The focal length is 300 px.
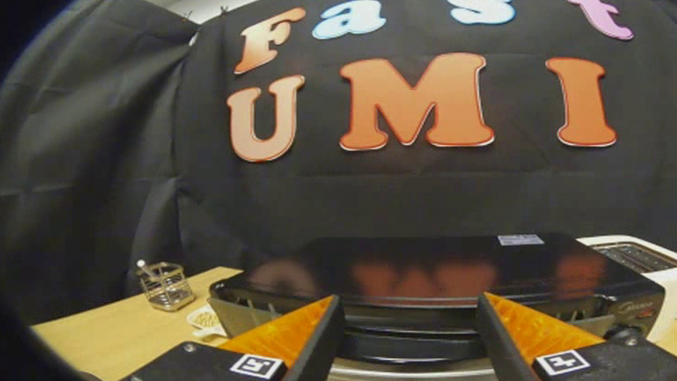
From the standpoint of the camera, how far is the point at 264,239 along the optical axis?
0.990 m

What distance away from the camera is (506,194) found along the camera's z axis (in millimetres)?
677

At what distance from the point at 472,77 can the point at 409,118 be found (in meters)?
0.215

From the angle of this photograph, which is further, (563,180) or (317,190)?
(317,190)

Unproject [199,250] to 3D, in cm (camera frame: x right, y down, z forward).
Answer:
(-58.2, 26.6, 111.9)

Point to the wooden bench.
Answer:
[91, 337]

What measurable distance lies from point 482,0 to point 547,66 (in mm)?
310

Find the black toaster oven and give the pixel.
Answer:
(439, 282)

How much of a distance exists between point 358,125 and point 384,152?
0.118 m

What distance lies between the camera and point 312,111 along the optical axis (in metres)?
0.877

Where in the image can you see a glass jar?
[166,285]

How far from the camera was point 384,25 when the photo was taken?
77.1cm

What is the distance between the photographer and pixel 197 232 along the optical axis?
43.82 inches

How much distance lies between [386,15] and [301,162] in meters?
0.581

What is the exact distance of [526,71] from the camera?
622mm

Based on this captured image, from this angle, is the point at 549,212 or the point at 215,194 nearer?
the point at 549,212

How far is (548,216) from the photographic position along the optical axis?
634 mm

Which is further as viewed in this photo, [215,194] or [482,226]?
[215,194]

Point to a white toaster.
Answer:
(641, 263)

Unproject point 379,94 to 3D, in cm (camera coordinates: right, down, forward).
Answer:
(10.2, -30.6, 78.8)

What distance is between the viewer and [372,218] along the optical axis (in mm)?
827
